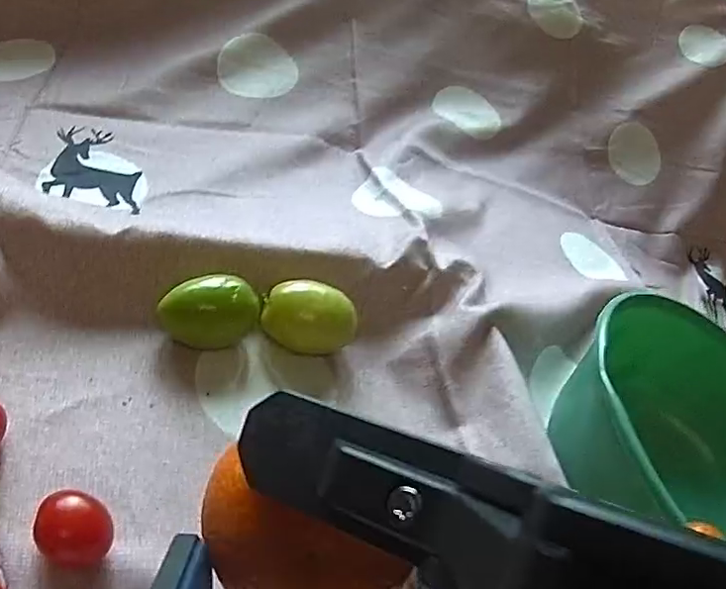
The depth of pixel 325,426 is 3.8 inches.
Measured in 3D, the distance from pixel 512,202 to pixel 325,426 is 17.6 inches.
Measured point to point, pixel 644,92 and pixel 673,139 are 2.4 inches apart.
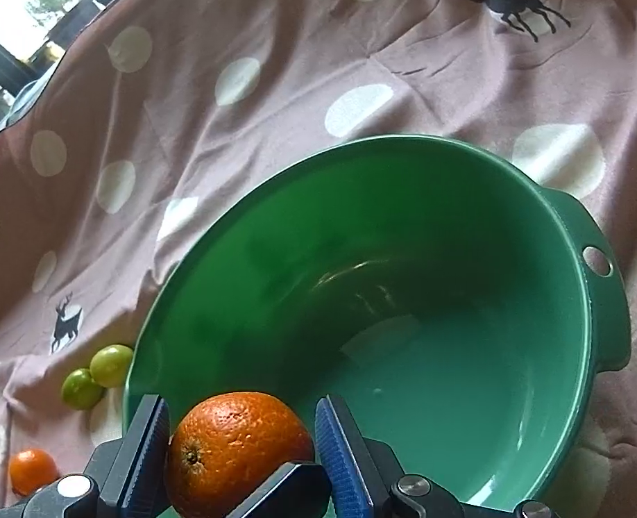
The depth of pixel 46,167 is 21.1 inches.
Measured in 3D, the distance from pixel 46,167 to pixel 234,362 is 19.6 inches.
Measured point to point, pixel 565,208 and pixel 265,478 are 5.2 inches apart.
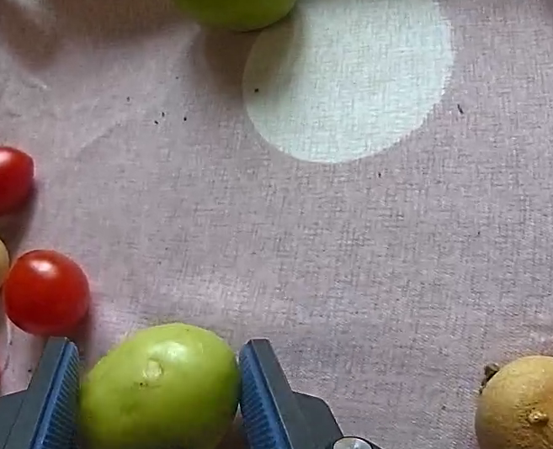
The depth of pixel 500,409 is 3.5 inches.
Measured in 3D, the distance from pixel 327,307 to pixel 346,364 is 0.6 inches.
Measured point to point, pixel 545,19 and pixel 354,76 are 2.5 inches apart.
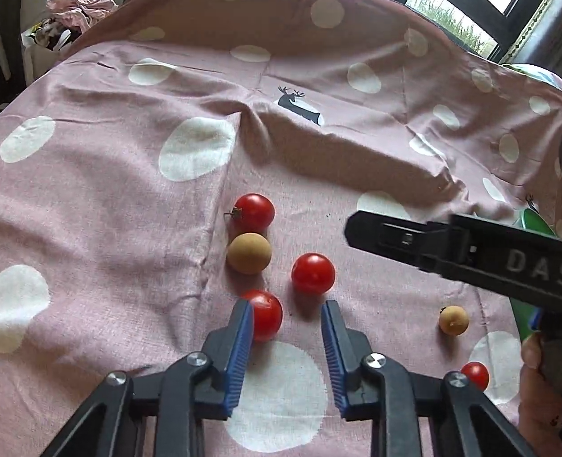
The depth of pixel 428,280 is 8.8 inches.
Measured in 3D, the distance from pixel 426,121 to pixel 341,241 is 14.0 inches.
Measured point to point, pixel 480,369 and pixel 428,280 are 3.8 inches apart.
